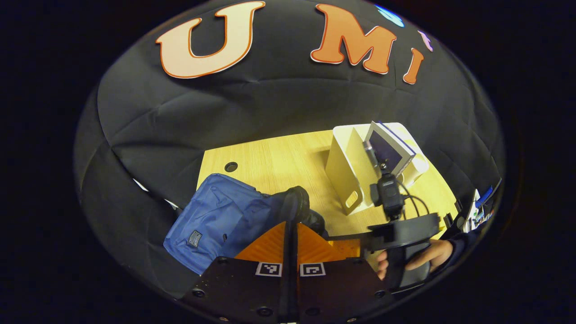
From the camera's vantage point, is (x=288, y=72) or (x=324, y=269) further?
(x=288, y=72)

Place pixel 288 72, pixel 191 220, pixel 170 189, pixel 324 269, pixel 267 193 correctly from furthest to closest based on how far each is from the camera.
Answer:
pixel 170 189, pixel 267 193, pixel 288 72, pixel 191 220, pixel 324 269

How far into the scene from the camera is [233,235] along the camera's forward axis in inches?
10.86

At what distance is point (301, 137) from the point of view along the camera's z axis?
26.20 inches

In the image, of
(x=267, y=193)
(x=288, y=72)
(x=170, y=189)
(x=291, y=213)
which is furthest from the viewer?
(x=170, y=189)

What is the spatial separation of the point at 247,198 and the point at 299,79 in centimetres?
44.3

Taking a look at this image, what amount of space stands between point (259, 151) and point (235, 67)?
0.403 metres

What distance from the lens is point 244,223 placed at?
29.8cm

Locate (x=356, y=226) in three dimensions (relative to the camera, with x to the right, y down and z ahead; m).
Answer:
(0.223, 0.215, 0.378)

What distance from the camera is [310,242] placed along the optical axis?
0.098 meters

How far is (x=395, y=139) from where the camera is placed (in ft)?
0.916

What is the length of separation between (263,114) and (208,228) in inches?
18.47

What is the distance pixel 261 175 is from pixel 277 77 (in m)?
0.398

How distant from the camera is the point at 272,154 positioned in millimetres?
604

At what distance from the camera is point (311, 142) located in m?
0.640

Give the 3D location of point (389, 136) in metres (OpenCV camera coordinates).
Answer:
(0.268, -0.087, 0.297)

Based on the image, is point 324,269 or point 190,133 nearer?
point 324,269

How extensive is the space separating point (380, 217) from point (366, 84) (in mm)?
586

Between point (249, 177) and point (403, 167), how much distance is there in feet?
1.663

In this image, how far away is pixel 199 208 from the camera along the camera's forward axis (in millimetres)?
311

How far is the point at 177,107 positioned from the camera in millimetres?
358

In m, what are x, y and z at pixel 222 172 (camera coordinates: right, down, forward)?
(-0.262, 0.030, 0.550)

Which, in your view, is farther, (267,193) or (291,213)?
(267,193)
